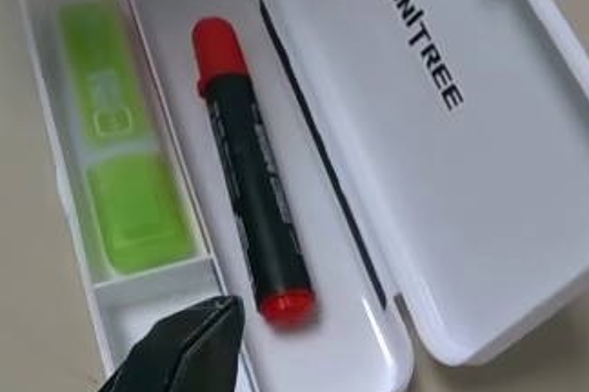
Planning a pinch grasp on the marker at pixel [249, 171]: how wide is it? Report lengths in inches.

approximately 0.6 in

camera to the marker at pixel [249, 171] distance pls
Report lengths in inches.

approximately 9.0 in

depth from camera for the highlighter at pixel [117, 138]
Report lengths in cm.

approximately 23.1 cm

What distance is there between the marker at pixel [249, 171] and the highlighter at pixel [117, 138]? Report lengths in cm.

approximately 4.5 cm

